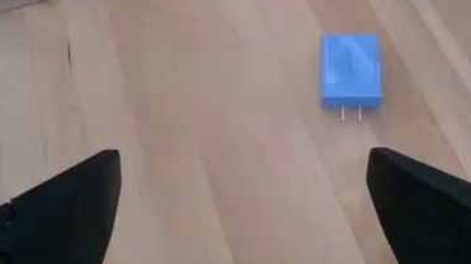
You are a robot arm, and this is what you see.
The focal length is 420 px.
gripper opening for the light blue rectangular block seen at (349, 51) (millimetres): 45
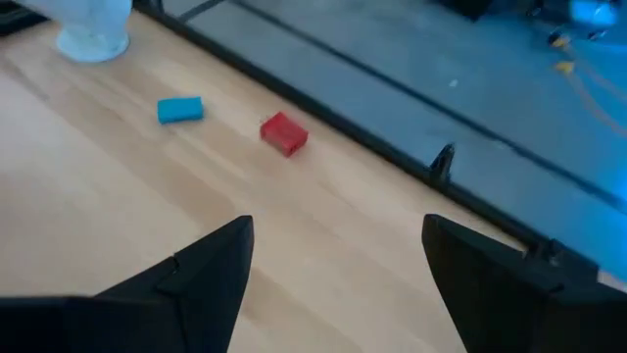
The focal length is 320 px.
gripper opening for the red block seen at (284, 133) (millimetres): 61
